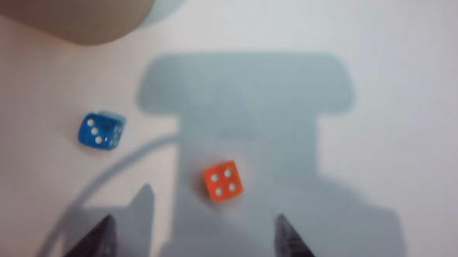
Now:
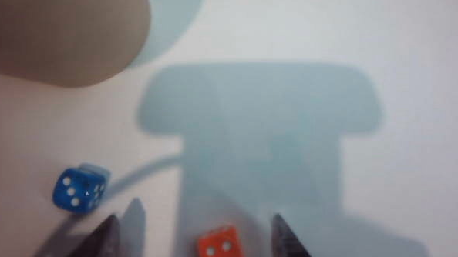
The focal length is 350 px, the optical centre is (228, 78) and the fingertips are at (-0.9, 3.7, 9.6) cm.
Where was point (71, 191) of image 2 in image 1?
[94, 131]
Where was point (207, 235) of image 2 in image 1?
[211, 166]
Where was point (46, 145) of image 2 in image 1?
[68, 93]
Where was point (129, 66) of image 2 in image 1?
[137, 28]
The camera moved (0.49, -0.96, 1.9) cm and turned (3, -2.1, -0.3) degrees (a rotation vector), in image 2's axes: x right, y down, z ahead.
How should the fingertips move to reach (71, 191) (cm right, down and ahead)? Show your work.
In image 1: (94, 131)
Lens distortion: small
Corrected for the turn = (94, 131) rotated by (-3, 2.1, 0.3) degrees = (107, 148)
Shift in y = 148 - 191 = -43 px
Pixels from centre = 148 - 78 = 70 px
Depth = (focal length · move down - pixels from centre · move ahead) / shift = (350 · (-0.96) - 70 · 1.9) / (-43) = (-336 - 133) / (-43) = -469 / (-43) = 10.9 cm
Right of the camera = (x - centre x) · depth / focal length = (71 - 228) · 10.9 / 350 = -4.9 cm
Down from the camera = (y - centre y) · depth / focal length = (191 - 78) · 10.9 / 350 = 3.5 cm
From the fingertips = (right, down, depth) - fingertips = (-4.9, 3.5, 10.9) - (-0.9, 3.7, 9.6) = (-4.0, -0.2, 1.3) cm
If I closed now, would that point be between the fingertips? maybe
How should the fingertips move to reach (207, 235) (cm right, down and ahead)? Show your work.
In image 1: (211, 166)
Lens distortion: small
Corrected for the turn = (211, 166) rotated by (-3, 2.1, 0.3) degrees = (223, 186)
Shift in y = 186 - 235 = -49 px
Pixels from centre = 186 - 78 = 108 px
Depth = (focal length · move down - pixels from centre · move ahead) / shift = (350 · (-0.96) - 108 · 1.9) / (-49) = (-336 - 205.2) / (-49) = -541.2 / (-49) = 11.0 cm
Right of the camera = (x - centre x) · depth / focal length = (207 - 228) · 11.0 / 350 = -0.7 cm
Down from the camera = (y - centre y) · depth / focal length = (235 - 78) · 11.0 / 350 = 4.9 cm
From the fingertips = (right, down, depth) - fingertips = (-0.7, 4.9, 11.0) - (-0.9, 3.7, 9.6) = (0.2, 1.2, 1.4) cm
If I closed now, would that point be between the fingertips? maybe
